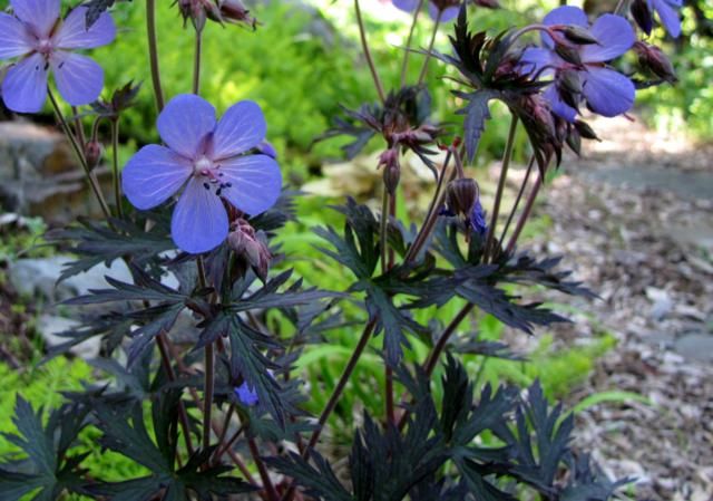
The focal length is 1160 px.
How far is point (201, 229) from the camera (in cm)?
28.4
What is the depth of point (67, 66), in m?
0.318
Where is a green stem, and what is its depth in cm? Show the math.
Pixel: (500, 189)
Edge pixels: (485, 261), (515, 116)
Apparent size = √((515 − 485)² + (261 − 116)²) = 148 px
True size ≈ 4.4 cm
Depth = focal length × true size / apparent size = 1160 × 4.4 / 148 = 34.5 cm
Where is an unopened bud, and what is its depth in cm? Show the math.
Pixel: (390, 170)
Edge pixels: (389, 148), (392, 194)
Apparent size = √((392 − 389)² + (194 − 148)²) = 46 px
True size ≈ 1.3 cm
Depth = focal length × true size / apparent size = 1160 × 1.3 / 46 = 32.8 cm
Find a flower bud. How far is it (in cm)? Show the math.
Pixel: (250, 248)
Edge pixels: (233, 222), (266, 277)
Apparent size = √((266 − 233)² + (277 − 222)²) = 64 px
True size ≈ 1.6 cm
Depth = focal length × true size / apparent size = 1160 × 1.6 / 64 = 29.0 cm
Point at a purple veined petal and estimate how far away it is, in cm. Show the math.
Pixel: (198, 219)
Edge pixels: (197, 253), (199, 181)
Apparent size = √((199 − 197)² + (253 − 181)²) = 72 px
True size ≈ 1.8 cm
Depth = focal length × true size / apparent size = 1160 × 1.8 / 72 = 29.0 cm
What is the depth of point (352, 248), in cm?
34.9
